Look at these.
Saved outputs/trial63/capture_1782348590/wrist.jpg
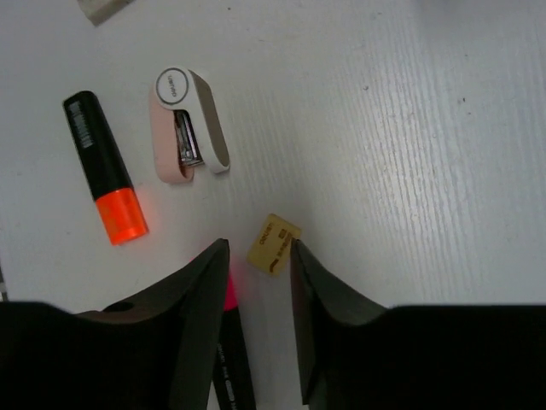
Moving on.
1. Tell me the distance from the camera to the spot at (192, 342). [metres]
approx. 0.089 m
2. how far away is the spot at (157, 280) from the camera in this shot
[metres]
approx. 0.231 m
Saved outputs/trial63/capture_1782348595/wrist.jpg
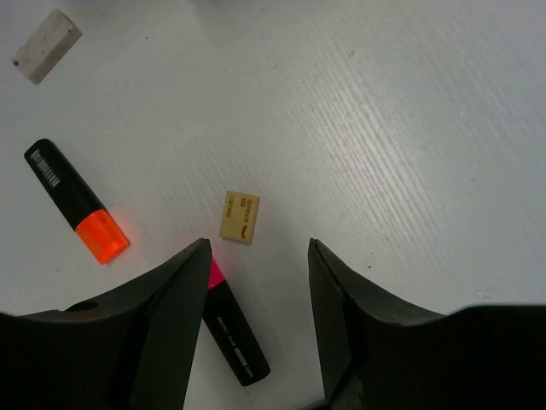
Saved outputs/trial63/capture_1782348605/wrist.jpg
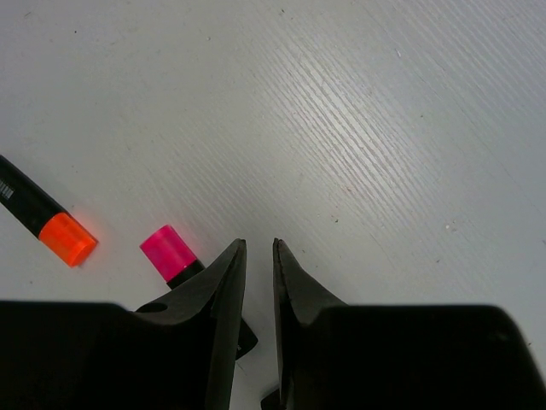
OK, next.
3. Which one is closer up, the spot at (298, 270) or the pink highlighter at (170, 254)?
the spot at (298, 270)
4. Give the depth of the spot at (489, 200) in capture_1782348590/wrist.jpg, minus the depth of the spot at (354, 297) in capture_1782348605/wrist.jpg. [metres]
-0.046 m
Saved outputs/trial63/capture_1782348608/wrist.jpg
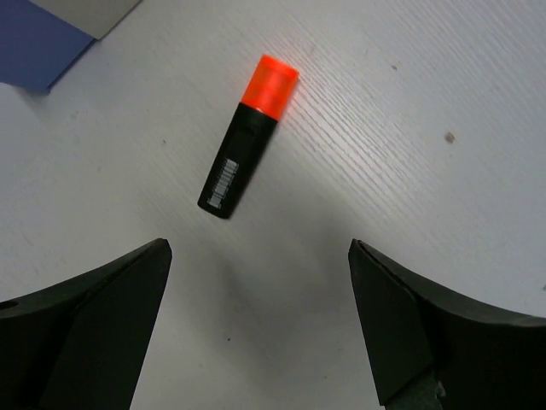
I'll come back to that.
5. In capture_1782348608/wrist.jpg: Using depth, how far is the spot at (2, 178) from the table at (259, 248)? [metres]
approx. 0.203 m
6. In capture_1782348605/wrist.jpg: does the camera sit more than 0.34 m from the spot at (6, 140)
no
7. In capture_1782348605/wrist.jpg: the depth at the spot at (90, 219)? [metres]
approx. 0.249 m
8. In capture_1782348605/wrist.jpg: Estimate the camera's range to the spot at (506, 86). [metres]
approx. 0.214 m
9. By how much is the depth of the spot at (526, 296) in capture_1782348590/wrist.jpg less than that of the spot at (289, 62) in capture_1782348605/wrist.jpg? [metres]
0.042 m
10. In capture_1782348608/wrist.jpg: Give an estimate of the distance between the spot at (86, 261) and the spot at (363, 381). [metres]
approx. 0.220 m
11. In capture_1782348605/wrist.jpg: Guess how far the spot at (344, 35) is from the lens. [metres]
approx. 0.223 m
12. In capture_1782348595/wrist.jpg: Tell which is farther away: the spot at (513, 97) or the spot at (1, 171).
the spot at (1, 171)
